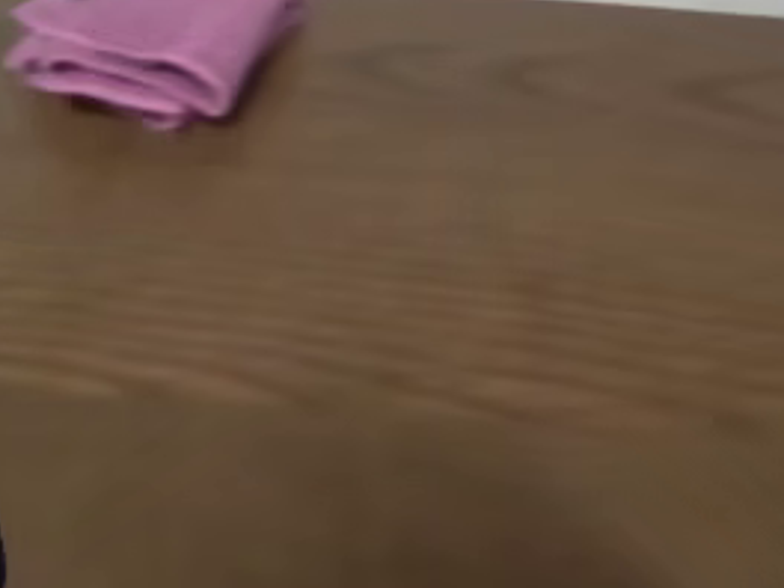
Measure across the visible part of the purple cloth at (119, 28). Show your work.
True span: about 12.6 cm
Edges: (16, 8), (261, 57)
Span in the image = sqrt((261 - 16)^2 + (57 - 8)^2) = 250 px
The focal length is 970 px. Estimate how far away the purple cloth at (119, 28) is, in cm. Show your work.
Distance from the camera = focal length * true span / span in the image = 970 * 12.6 / 250 = 48.9 cm
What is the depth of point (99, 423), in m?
0.353
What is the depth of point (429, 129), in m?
0.518
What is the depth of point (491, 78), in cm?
56.6
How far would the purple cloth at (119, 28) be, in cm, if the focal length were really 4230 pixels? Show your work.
Distance from the camera = focal length * true span / span in the image = 4230 * 12.6 / 250 = 213.2 cm
